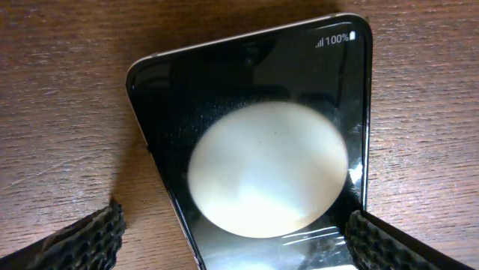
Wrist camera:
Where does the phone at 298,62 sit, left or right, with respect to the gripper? For the phone at 298,62, it's right.
